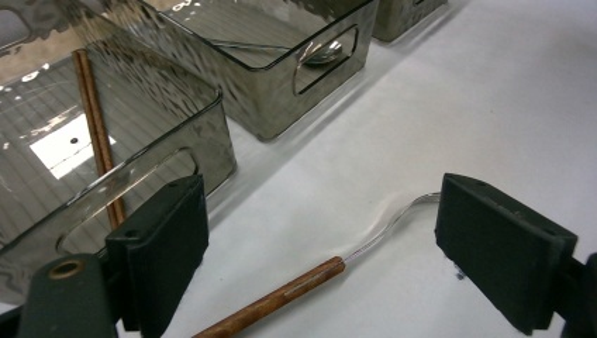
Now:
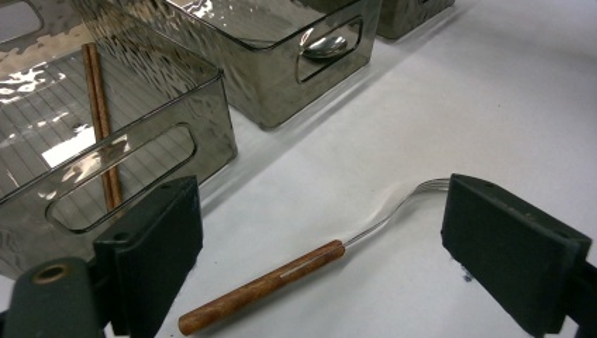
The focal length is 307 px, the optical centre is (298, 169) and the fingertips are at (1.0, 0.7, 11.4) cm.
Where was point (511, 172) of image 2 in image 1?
[502, 181]
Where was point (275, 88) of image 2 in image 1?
[273, 101]
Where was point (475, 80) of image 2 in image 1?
[468, 85]
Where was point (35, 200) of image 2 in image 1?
[48, 236]
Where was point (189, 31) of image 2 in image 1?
[184, 44]
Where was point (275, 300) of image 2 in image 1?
[279, 317]
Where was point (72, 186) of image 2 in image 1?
[82, 218]
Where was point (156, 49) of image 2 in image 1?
[152, 65]
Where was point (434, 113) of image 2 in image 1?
[428, 120]
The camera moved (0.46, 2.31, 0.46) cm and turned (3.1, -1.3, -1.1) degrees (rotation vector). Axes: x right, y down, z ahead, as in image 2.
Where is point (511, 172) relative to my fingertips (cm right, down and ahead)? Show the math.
In image 1: (502, 181)
Lens distortion: small
With the camera's turn undone = (502, 181) rotated by (-3.1, 1.3, 1.1) degrees = (513, 202)
Disparity in y = 202 - 172 = 30 px
Pixels from centre = 202 - 169 = 33 px
Depth = (focal length * move down - pixels from centre * move ahead) / disparity = (307 * 2.31 - 33 * 0.46) / 30 = (709.17 - 15.18) / 30 = 693.99 / 30 = 23.1 cm
Right of the camera ~ 16.3 cm
Down from the camera ~ 0.2 cm
From the fingertips = (right, down, depth) - fingertips = (16.3, 0.2, 23.1) - (1.0, 0.7, 11.4) = (15.3, -0.5, 11.7) cm
Would closing now pinch that exact spot? no
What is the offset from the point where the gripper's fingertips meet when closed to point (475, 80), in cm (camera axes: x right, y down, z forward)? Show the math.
In image 1: (468, 85)
Lens distortion: small
With the camera's turn undone = (468, 85) rotated by (-3.1, 1.3, 1.1) degrees = (476, 105)
Disparity in y = 105 - 80 = 25 px
Pixels from centre = 105 - 169 = -64 px
Depth = (focal length * move down - pixels from centre * move ahead) / disparity = (307 * 2.31 - (-64) * 0.46) / 25 = (709.17 - (-29.44)) / 25 = 738.61 / 25 = 29.5 cm
Right of the camera ~ 17.2 cm
Down from the camera ~ -8.6 cm
From the fingertips = (right, down, depth) - fingertips = (17.2, -8.6, 29.5) - (1.0, 0.7, 11.4) = (16.2, -9.3, 18.1) cm
Would closing now pinch that exact spot? no
